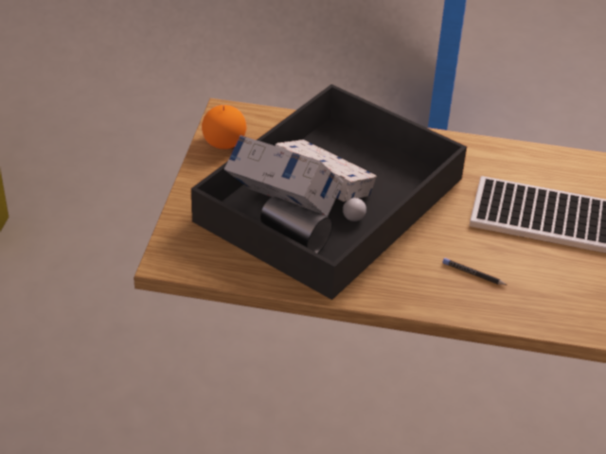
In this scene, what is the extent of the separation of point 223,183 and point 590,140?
5.996ft

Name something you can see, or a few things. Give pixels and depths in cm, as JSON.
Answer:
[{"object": "ball", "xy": [354, 209], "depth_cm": 200.5}, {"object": "cup", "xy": [297, 223], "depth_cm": 192.9}]

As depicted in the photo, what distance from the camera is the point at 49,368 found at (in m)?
2.803

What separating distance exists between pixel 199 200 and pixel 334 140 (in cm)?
34.7

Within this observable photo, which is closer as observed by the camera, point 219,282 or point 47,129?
point 219,282

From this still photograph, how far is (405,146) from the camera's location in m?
2.168

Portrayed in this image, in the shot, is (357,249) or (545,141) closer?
(357,249)

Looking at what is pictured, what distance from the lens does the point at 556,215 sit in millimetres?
2041

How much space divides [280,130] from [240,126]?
0.077 metres

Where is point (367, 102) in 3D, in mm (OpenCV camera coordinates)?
(120, -231, 2173)

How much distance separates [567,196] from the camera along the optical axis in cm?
208.1

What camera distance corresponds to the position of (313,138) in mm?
2204

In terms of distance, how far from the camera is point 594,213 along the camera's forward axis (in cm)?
204.8

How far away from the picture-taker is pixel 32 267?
10.036 feet

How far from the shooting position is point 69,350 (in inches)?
112.11

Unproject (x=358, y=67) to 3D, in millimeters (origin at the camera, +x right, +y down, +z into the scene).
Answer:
(179, -517, 3801)

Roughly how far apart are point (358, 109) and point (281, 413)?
856 millimetres

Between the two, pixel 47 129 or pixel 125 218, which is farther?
pixel 47 129
